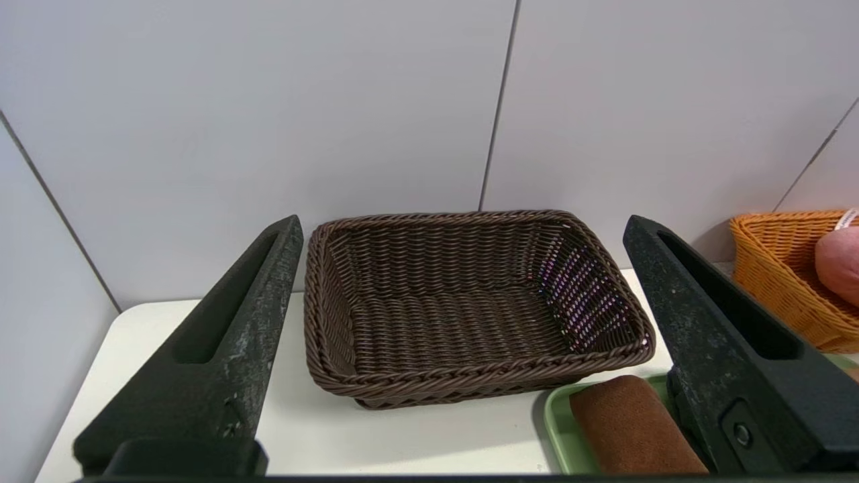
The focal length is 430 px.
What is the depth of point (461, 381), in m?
0.33
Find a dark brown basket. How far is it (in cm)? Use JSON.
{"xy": [470, 306], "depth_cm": 50.3}
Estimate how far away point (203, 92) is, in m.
0.35
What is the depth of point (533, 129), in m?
0.43
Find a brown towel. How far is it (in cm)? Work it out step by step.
Location: (633, 435)
Opposite edges: (597, 461), (669, 414)
Apparent span = sqrt((669 - 597)^2 + (461 - 414)^2) = 86 px
Physical span: about 7.2 cm
Depth = focal length * physical span / apparent span = 430 * 7.2 / 86 = 36.0 cm
